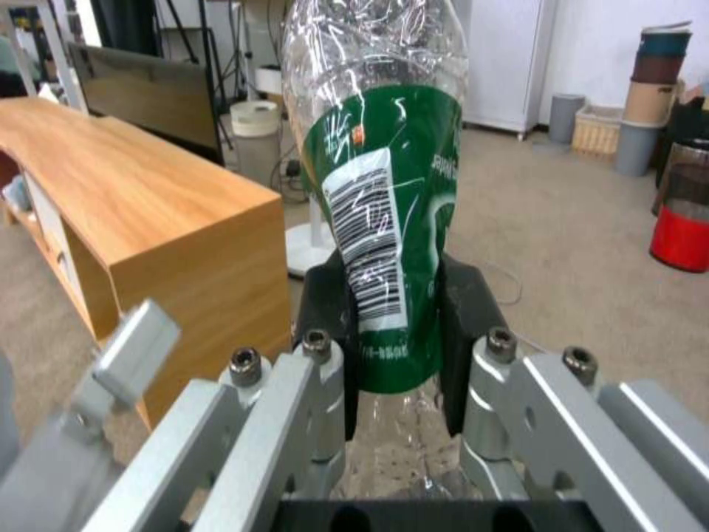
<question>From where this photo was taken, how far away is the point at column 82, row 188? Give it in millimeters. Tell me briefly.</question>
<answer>Looks like 699 millimeters.</answer>
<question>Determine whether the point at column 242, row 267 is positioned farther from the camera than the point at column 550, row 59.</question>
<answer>no</answer>
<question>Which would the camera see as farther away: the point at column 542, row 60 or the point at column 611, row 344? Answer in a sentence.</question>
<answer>That would be the point at column 542, row 60.</answer>
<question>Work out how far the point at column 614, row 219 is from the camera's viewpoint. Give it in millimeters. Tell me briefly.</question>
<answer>Maybe 1662 millimeters.</answer>
